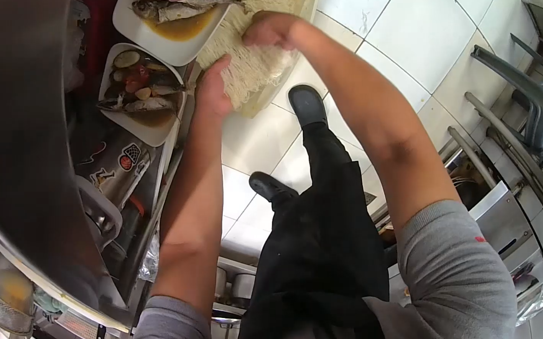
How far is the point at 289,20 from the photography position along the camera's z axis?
29.8 cm

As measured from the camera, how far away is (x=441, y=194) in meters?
0.18

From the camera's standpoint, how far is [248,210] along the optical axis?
133.0 cm

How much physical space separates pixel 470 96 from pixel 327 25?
757mm

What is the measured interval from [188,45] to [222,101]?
17.0 centimetres

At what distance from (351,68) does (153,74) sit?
26.7cm

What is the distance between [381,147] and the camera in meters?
0.26

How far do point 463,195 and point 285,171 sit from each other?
3.204 ft

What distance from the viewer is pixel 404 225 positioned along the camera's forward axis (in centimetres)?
19.8

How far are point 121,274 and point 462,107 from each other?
58.29 inches

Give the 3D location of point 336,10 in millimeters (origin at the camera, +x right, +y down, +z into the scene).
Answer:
(221, -528, 637)

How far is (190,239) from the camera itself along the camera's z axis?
0.972 feet

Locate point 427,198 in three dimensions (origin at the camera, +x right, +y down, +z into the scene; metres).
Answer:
(0.148, 0.031, 0.187)

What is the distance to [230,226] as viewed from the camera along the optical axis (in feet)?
4.98

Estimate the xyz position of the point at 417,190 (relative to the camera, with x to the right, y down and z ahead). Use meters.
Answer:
(0.137, 0.023, 0.191)

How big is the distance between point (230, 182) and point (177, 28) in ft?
3.36

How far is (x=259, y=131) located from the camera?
0.99 meters

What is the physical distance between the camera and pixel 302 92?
80.9 centimetres
